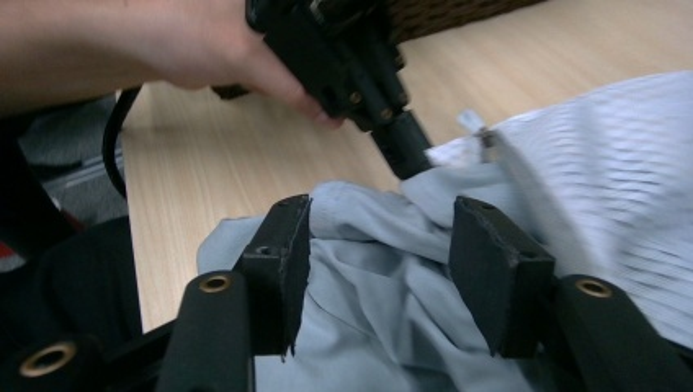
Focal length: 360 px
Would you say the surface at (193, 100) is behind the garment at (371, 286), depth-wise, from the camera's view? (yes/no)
yes
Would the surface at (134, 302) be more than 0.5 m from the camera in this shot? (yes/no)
no
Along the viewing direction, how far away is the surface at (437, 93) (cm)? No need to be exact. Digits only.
29
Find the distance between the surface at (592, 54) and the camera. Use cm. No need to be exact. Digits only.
30
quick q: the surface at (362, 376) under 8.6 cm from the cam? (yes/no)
no
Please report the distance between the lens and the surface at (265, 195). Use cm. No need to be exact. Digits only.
26
